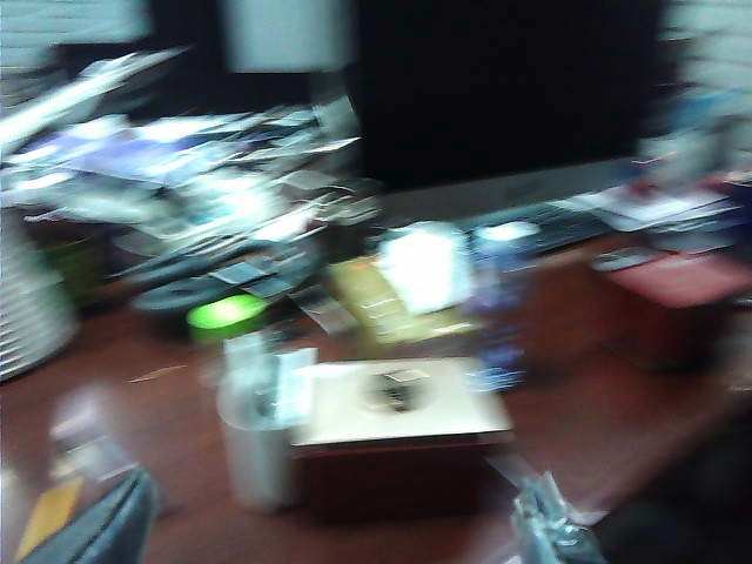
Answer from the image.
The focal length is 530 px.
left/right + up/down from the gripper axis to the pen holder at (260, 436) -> left by 9.0 centimetres, down by 23.5 centimetres
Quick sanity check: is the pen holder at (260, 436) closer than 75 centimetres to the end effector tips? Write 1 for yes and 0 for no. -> 1
